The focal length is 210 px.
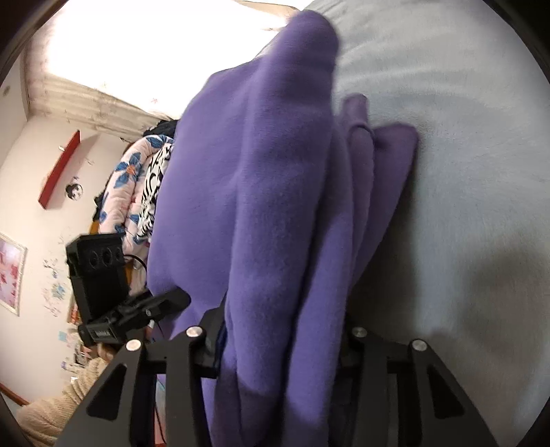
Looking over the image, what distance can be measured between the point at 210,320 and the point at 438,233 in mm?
128

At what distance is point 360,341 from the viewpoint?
0.235ft

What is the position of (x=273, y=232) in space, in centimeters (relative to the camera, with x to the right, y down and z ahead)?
(-0.1, -0.1, 6.9)

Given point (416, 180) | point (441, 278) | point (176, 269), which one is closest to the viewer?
point (441, 278)

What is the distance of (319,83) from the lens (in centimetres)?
7.3

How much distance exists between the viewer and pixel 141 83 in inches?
34.12

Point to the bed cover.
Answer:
(463, 171)

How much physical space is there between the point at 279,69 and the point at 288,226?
66 mm

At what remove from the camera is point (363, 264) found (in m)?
0.103

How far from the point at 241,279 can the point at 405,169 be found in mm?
118

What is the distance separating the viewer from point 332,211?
73 millimetres

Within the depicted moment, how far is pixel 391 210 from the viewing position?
0.107m

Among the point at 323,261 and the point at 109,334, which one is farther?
the point at 109,334

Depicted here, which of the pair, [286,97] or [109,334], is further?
[109,334]

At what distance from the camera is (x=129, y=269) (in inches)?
45.27

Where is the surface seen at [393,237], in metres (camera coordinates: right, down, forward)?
(0.073, 0.000, 0.117)

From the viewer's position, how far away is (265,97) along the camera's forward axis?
6.9 centimetres
